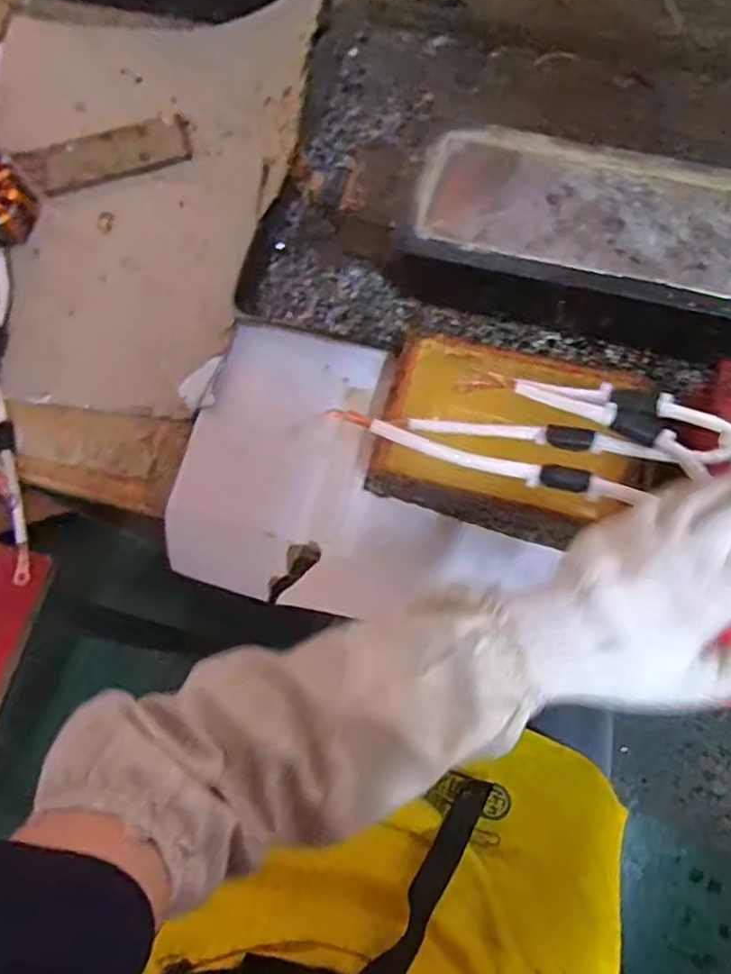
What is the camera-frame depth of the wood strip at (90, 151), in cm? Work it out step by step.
Edges: (21, 176), (190, 133)
Physical size parallel to the image plane ~ 18.3 cm
Size in the image = sqrt((190 - 21)**2 + (176 - 133)**2) = 174 px
Focal length ~ 650 px
Depth = focal length * physical size / size in the image = 650 * 18.3 / 174 = 68.4 cm
